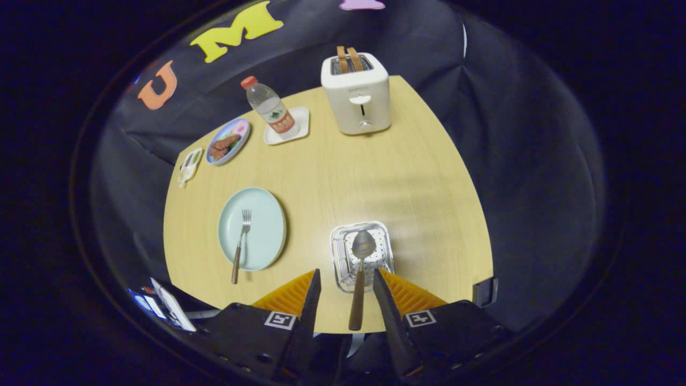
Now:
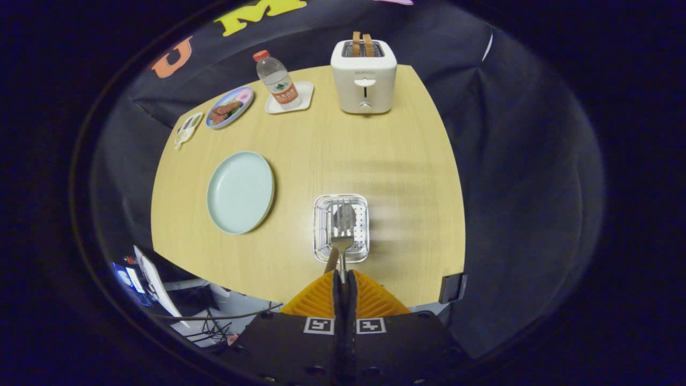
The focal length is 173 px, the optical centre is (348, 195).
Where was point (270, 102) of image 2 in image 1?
[268, 133]
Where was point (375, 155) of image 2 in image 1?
[385, 175]
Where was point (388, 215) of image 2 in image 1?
[407, 234]
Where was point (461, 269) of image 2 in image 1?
[490, 274]
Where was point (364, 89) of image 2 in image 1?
[361, 107]
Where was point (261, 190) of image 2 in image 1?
[272, 226]
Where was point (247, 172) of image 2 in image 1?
[256, 208]
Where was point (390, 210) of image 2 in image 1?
[409, 229]
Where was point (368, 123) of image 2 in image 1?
[371, 142]
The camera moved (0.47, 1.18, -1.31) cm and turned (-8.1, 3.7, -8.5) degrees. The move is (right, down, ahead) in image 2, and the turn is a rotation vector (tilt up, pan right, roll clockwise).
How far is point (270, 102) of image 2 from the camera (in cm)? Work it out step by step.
Match in image 1: (268, 133)
Lens distortion: too large to triangulate
Depth by eye ≈ 40.4 cm
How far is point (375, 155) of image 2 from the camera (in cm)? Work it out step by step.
Match in image 1: (385, 175)
Lens distortion: too large to triangulate
Depth by eye ≈ 35.3 cm
